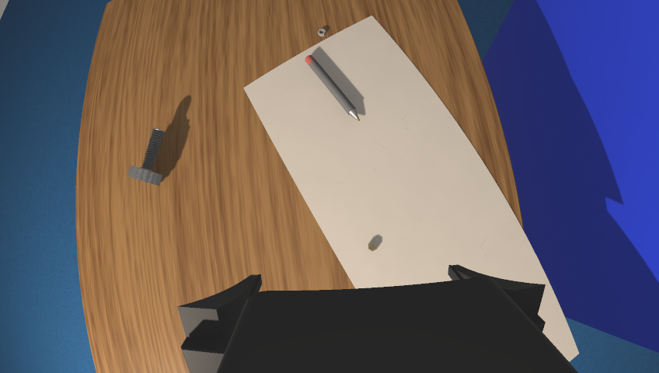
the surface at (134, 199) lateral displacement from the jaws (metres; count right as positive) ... -0.295
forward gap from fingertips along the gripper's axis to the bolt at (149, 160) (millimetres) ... 260
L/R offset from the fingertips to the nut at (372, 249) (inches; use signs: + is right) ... 1.5
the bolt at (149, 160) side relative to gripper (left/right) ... left
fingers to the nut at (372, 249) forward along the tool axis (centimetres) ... 20.1
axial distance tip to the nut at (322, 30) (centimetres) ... 31.4
